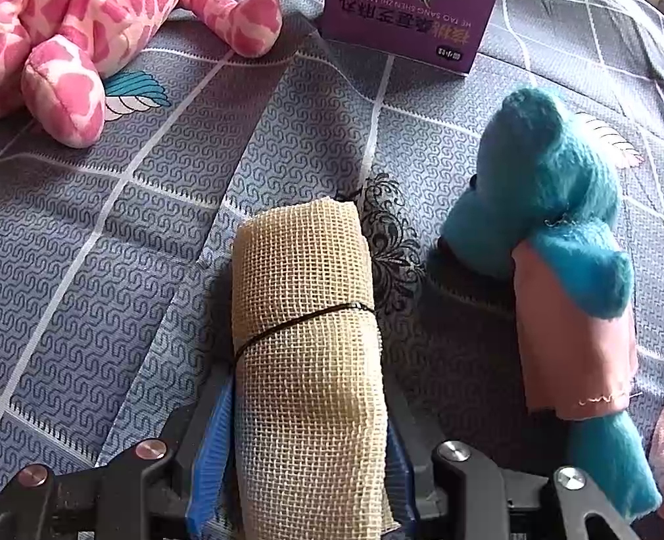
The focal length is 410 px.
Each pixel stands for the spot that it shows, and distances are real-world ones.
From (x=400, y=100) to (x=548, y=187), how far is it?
0.412ft

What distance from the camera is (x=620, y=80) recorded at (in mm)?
286

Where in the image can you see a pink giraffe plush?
(80,10)

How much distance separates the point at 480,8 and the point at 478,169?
138mm

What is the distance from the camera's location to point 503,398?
0.125 metres

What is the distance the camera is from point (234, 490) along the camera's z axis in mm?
96

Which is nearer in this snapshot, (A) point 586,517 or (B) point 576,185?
(A) point 586,517

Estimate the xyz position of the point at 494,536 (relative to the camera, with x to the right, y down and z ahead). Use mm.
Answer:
(29, 45, 54)

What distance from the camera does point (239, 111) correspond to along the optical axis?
0.600 feet

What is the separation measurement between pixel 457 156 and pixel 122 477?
0.623 ft

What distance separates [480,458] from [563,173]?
0.082 m

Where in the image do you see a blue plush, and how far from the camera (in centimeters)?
(553, 215), 10.9 centimeters

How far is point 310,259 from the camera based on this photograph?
0.356ft

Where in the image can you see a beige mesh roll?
(310, 371)

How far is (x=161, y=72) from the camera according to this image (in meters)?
0.190

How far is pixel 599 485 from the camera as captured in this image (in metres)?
0.086

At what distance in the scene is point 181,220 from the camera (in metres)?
0.145

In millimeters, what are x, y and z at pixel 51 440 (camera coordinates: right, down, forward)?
(-86, 54, 95)

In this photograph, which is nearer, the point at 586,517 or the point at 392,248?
the point at 586,517

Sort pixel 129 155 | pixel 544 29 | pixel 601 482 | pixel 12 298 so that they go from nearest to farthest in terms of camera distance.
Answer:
pixel 601 482, pixel 12 298, pixel 129 155, pixel 544 29
